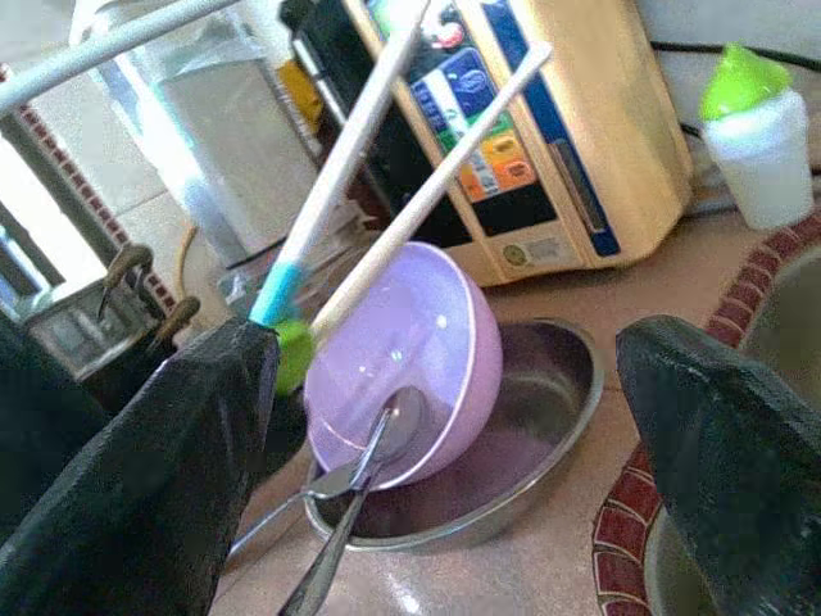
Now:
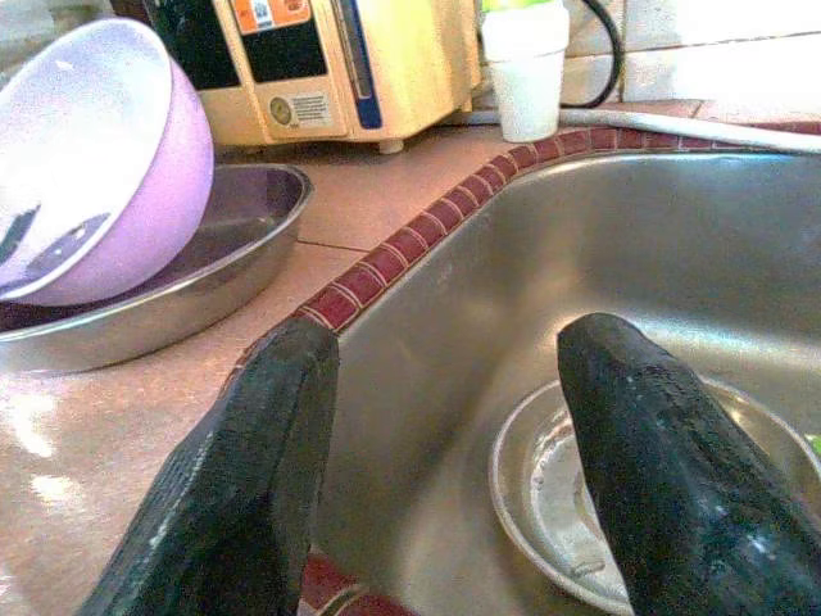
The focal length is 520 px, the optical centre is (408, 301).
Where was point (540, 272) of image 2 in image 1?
out of view
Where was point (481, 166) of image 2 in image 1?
[739, 268]
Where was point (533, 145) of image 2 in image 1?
[790, 230]
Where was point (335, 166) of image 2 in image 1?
[575, 291]
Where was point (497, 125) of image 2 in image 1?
[731, 211]
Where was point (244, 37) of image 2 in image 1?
[473, 205]
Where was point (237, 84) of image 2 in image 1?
[470, 240]
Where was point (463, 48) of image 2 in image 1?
[673, 144]
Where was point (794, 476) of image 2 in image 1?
out of view
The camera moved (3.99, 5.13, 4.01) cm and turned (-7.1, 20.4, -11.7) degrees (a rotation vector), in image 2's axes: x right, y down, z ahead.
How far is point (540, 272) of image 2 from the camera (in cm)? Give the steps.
In image 1: out of view, so can't triangulate
Depth by eye ≈ 34.7 cm
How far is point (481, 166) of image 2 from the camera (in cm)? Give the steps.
In image 1: (739, 268)
Lens distortion: small
With the camera's turn undone = (739, 268) rotated by (7.1, -20.4, 11.7) degrees = (528, 253)
Shift in y = 253 - 166 = 87 px
Pixels from centre = 253 - 301 = -48 px
Depth = (focal length · move down - pixels from centre · move ahead) / shift = (520 · 5.13 - (-48) · 4.01) / 87 = (2667.6 - (-192.48)) / 87 = 2860.08 / 87 = 32.9 cm
